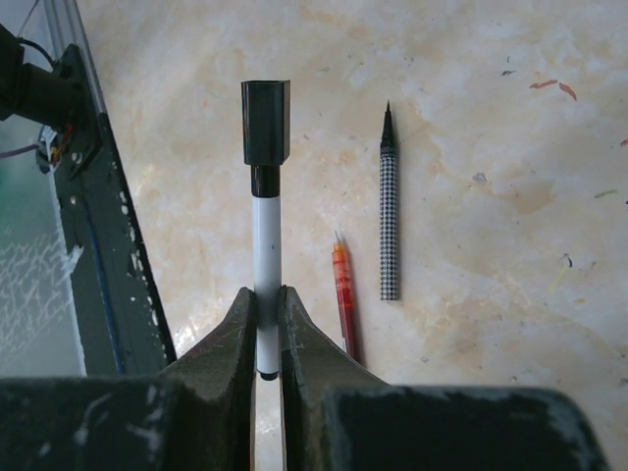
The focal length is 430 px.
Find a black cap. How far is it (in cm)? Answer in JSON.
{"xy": [266, 135], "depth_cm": 11.9}
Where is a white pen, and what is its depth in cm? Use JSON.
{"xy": [266, 246], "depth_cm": 13.1}
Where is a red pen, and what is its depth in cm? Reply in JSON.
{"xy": [344, 294], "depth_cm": 25.5}
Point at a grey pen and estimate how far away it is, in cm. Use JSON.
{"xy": [391, 216], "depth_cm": 24.5}
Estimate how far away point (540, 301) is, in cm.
19.9
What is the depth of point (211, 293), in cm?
33.8
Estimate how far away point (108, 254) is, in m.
0.44
